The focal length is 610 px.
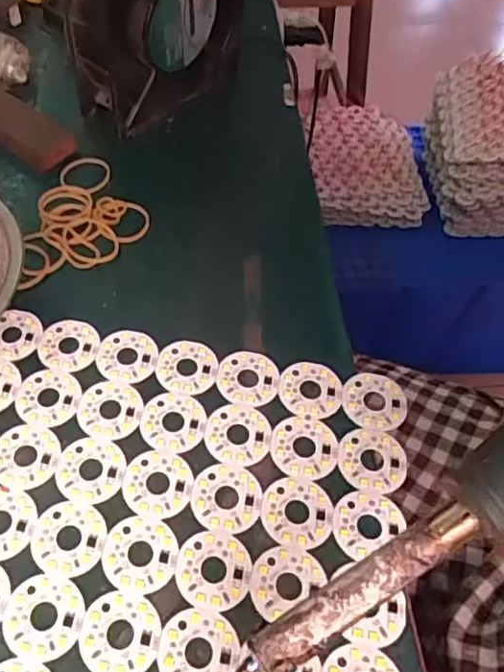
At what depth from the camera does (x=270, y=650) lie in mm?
195

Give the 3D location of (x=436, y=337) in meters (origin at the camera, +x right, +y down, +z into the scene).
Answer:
(0.326, 0.002, 1.129)

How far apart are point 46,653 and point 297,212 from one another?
26.9cm

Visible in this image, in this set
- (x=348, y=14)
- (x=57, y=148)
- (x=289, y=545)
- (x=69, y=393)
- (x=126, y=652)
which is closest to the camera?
(x=126, y=652)

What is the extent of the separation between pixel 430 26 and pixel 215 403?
264.2 cm

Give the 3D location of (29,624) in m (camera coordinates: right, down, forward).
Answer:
(-0.087, 0.112, 0.230)

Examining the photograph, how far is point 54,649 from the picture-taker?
227mm

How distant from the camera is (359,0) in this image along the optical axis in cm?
118.6

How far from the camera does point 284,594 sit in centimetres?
24.8

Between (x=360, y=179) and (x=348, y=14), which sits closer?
(x=360, y=179)

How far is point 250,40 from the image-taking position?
0.449 m

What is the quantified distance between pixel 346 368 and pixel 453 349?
906 millimetres

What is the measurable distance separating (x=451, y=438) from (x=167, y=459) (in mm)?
237

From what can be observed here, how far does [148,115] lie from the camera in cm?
40.6

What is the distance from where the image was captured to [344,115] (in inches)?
45.07

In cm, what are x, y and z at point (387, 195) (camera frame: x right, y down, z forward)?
(22.5, -23.7, 105.3)

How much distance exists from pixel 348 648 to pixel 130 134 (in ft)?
1.053

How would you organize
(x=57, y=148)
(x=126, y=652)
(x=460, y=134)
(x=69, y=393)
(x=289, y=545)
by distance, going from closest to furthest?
1. (x=126, y=652)
2. (x=289, y=545)
3. (x=69, y=393)
4. (x=57, y=148)
5. (x=460, y=134)

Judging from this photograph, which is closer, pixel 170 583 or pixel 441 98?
pixel 170 583

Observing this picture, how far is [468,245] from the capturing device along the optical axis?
1081 millimetres

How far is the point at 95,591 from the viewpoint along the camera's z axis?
0.788 feet

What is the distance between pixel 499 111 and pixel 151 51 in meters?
0.792

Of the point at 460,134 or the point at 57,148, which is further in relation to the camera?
the point at 460,134
